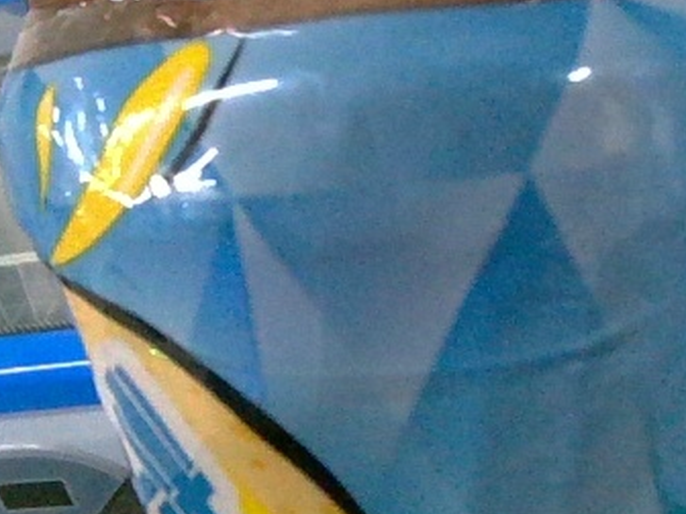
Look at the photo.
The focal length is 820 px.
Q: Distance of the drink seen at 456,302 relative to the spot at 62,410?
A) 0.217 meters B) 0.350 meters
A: B) 0.350 meters
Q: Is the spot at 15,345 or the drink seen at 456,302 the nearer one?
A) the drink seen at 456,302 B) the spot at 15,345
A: A) the drink seen at 456,302
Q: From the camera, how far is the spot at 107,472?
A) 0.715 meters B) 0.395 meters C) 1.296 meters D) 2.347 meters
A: B) 0.395 meters
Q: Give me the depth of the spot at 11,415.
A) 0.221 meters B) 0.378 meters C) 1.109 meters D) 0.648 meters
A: B) 0.378 meters
